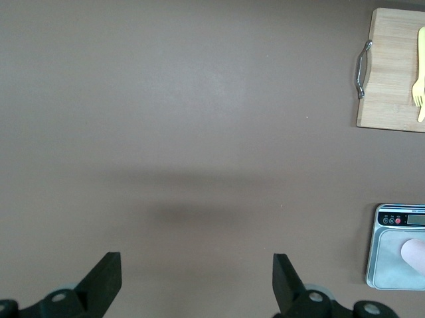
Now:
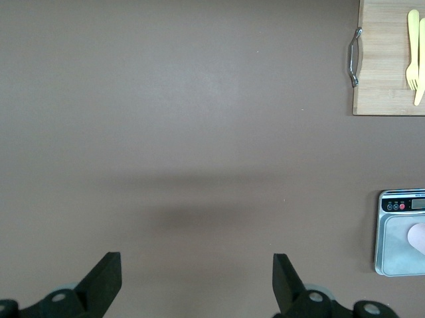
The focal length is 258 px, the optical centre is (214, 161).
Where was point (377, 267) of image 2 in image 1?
[368, 279]
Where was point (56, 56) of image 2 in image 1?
[66, 44]
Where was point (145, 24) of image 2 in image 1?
[157, 20]
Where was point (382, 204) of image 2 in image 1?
[379, 217]
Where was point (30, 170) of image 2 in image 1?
[31, 156]
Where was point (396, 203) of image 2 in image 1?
[392, 217]
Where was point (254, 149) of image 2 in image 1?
[256, 152]
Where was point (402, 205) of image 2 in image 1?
[397, 220]
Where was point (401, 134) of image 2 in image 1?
[402, 149]
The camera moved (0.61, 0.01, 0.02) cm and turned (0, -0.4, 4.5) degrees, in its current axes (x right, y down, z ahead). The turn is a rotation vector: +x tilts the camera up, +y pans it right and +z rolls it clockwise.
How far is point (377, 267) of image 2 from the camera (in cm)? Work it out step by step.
Same point in image 1: (368, 279)
Lens distortion: small
With the camera's turn undone = (368, 279) rotated by (0, 0.4, -4.5) degrees = (379, 267)
Shift in x = 379 − 377 = 2 px, too small to triangulate
Estimated depth ≈ 58.6 cm
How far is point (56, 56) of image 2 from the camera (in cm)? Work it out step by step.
Same point in image 1: (66, 44)
Lens distortion: small
With the camera's turn undone = (66, 44) rotated by (0, 0.4, -4.5) degrees = (60, 56)
Shift in x = 60 − 56 = 4 px, too small to triangulate
Estimated depth ≈ 50.0 cm
